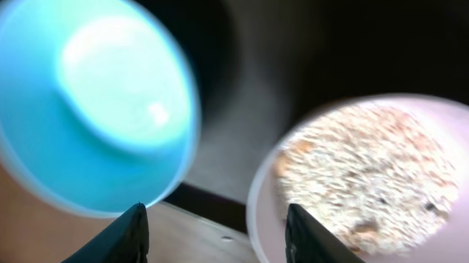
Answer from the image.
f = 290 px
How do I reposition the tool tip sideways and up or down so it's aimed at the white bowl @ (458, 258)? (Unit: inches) right by 4.9, then down by 2.1
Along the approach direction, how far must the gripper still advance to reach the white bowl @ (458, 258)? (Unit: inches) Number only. 1.3
